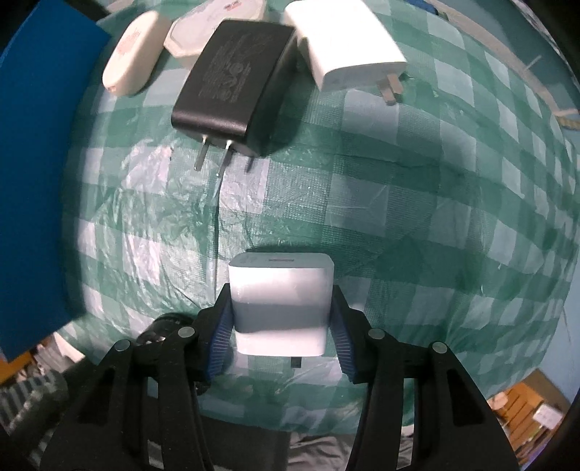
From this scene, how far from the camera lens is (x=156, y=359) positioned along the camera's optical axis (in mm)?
62

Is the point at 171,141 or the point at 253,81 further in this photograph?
the point at 171,141

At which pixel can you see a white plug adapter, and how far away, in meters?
(344, 48), 0.074 meters

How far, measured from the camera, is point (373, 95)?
0.102 meters

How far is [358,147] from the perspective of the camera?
109mm

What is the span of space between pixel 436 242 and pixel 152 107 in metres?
0.198

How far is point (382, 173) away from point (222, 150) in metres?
0.088

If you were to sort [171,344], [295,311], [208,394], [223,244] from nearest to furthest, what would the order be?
1. [171,344]
2. [295,311]
3. [223,244]
4. [208,394]

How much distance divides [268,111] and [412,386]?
0.221 meters

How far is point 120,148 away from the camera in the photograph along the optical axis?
116 mm

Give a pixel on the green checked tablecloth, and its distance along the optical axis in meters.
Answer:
(398, 203), 0.112 meters

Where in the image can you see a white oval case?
[135, 51]

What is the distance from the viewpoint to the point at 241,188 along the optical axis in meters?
0.116

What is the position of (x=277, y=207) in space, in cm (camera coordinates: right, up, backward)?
(-0.2, 1.4, -11.7)

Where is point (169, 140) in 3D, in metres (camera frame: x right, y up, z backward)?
(-0.067, 0.057, -0.114)

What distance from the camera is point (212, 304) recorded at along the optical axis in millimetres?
128

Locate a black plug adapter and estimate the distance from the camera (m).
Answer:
[231, 86], 0.074 m

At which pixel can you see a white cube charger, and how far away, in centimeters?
(281, 300), 9.9 centimeters

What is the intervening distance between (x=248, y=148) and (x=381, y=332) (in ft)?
0.303

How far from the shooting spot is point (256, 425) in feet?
0.480

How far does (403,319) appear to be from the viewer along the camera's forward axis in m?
0.122

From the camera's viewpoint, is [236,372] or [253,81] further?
[236,372]
